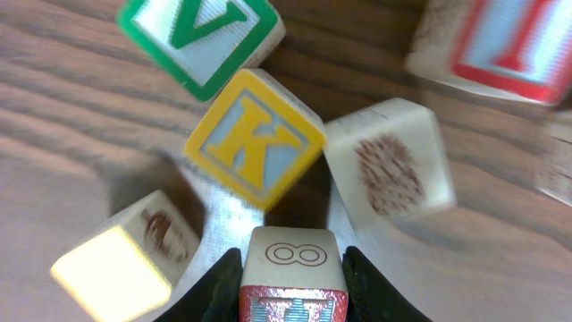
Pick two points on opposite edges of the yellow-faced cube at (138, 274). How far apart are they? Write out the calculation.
Physical size: about 3.2 cm
Edge pixels: (104, 230), (162, 304)
Size in the image = sqrt((162 - 104)^2 + (304 - 230)^2) = 94 px
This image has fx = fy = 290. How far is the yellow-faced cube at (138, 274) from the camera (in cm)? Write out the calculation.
Depth = focal length * physical size / size in the image = 290 * 3.2 / 94 = 9.9 cm
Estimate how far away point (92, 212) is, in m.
0.123
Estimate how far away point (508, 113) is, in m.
0.104
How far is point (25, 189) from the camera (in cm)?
12.1
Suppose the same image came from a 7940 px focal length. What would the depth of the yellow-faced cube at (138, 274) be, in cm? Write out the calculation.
Depth = focal length * physical size / size in the image = 7940 * 3.2 / 94 = 270.3 cm
